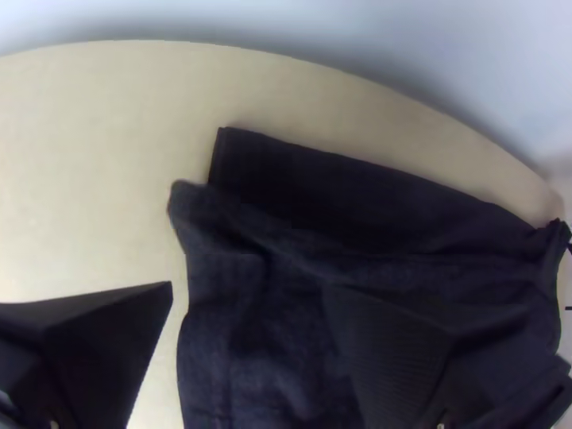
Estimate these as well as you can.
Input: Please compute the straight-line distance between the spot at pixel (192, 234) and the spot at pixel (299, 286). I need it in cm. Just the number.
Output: 6.9
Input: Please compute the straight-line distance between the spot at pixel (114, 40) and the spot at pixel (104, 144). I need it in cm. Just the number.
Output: 9.9
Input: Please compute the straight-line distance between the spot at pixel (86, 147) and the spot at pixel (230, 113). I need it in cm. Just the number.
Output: 10.2
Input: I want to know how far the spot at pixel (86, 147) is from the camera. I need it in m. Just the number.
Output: 0.140
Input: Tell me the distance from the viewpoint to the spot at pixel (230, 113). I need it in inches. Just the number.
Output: 7.0
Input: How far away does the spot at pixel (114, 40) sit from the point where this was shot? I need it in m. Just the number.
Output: 0.157
